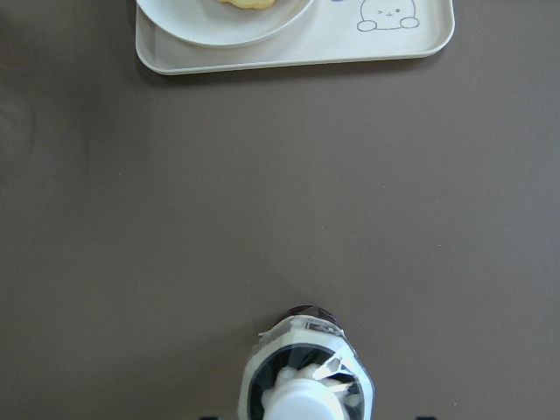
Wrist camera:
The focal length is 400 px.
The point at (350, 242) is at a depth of 14.2 inches.
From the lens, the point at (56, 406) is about 13.8 inches away.
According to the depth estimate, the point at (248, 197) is 14.7 inches from the camera.
